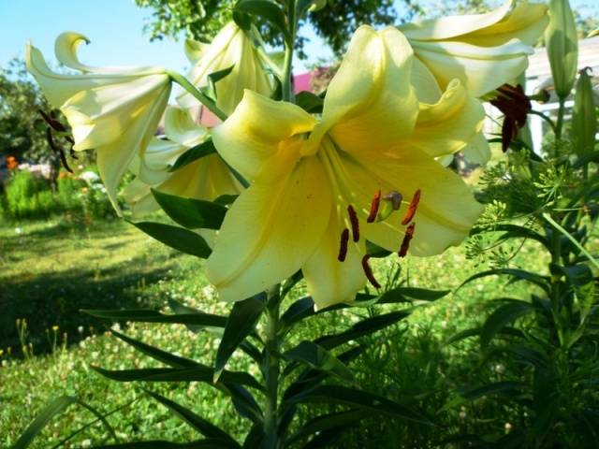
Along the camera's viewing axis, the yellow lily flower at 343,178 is 60.7 cm out.
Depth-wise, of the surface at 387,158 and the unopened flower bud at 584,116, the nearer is the surface at 387,158.
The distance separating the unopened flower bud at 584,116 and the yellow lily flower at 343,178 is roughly 23.7 cm.
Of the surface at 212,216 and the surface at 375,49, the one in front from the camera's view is the surface at 375,49.
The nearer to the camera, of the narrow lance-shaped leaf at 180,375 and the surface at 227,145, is the surface at 227,145.
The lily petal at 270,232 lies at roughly 58.3 cm from the camera.
